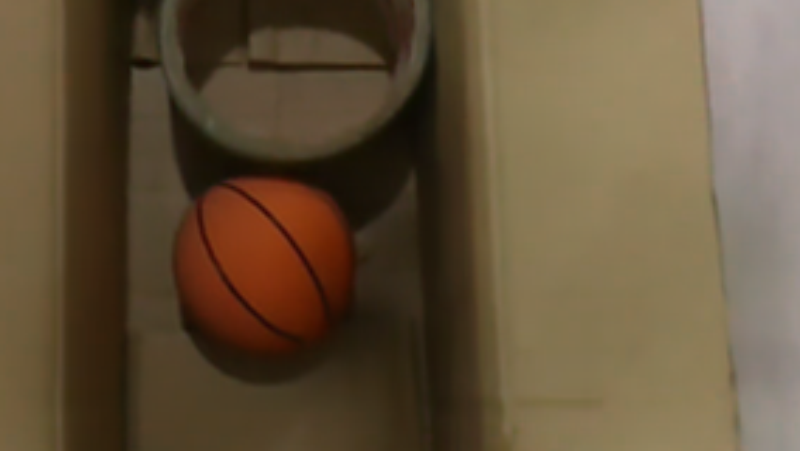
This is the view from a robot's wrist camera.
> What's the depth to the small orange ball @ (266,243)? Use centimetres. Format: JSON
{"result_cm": 39.5}
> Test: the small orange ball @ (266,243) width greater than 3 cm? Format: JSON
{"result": true}
